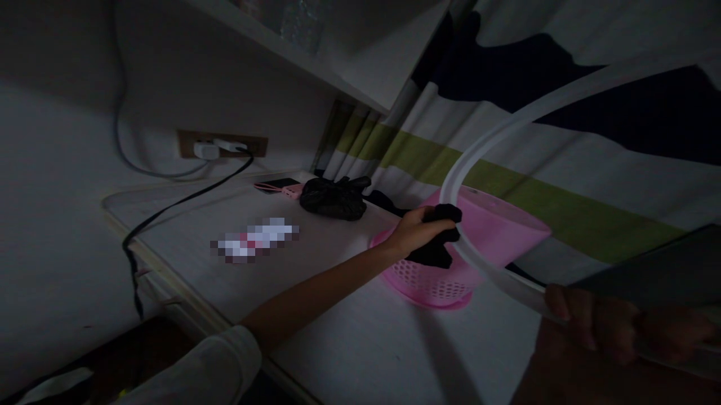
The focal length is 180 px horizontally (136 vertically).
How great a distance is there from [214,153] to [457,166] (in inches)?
20.42

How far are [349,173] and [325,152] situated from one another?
0.190 m

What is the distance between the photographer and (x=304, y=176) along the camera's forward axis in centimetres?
76.0

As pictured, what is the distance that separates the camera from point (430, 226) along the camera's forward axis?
0.722 feet

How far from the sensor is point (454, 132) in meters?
0.548

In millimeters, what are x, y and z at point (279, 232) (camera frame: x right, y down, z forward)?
(-186, 93, 396)

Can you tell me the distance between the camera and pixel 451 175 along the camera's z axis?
26.5 centimetres

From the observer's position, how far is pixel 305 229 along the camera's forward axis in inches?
17.67

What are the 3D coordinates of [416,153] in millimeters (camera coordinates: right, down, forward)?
(212, -244, 680)

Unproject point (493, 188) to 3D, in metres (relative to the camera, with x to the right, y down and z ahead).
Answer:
(0.444, -0.055, 0.590)

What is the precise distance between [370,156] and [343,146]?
11.7cm

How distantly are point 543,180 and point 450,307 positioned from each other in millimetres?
553

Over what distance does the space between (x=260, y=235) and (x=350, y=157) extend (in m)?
0.482

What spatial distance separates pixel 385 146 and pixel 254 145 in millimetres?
467

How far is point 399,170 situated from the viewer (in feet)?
2.525

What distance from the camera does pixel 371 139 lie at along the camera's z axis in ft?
2.072

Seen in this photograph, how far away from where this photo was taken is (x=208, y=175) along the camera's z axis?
0.462 m

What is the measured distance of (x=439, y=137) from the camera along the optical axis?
1.931 feet
